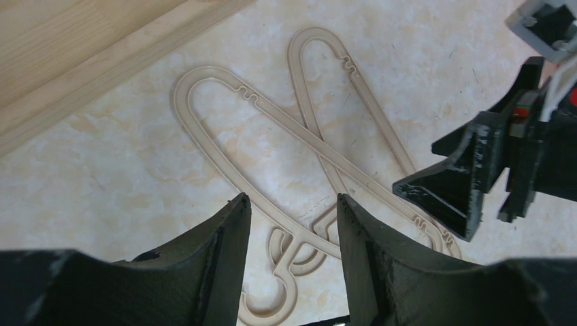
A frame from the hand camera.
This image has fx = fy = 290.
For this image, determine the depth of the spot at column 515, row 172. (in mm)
Around 197 mm

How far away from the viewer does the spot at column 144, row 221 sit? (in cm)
Around 30.7 cm

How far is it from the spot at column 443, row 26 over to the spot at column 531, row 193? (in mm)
Around 317 mm

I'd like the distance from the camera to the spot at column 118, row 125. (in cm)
Around 29.6 cm

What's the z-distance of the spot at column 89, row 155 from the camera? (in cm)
Around 28.9 cm

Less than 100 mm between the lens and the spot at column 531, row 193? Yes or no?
No

